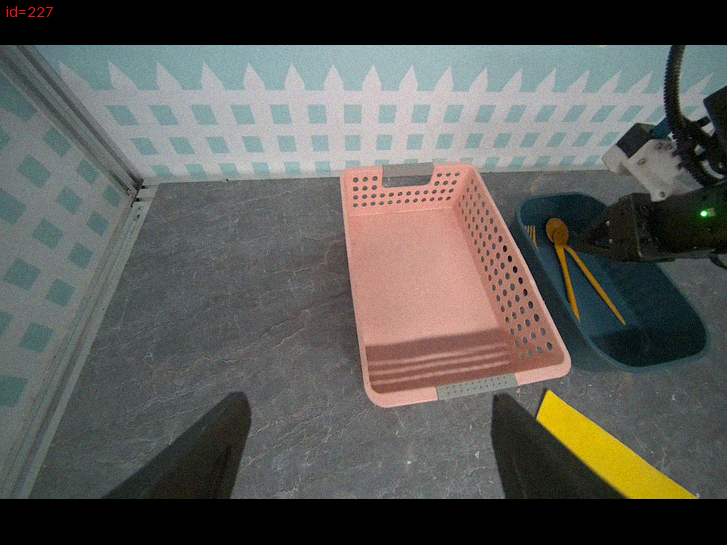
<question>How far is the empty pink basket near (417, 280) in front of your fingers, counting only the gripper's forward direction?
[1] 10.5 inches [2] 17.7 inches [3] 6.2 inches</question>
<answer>1</answer>
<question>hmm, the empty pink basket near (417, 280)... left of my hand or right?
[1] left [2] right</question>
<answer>2</answer>
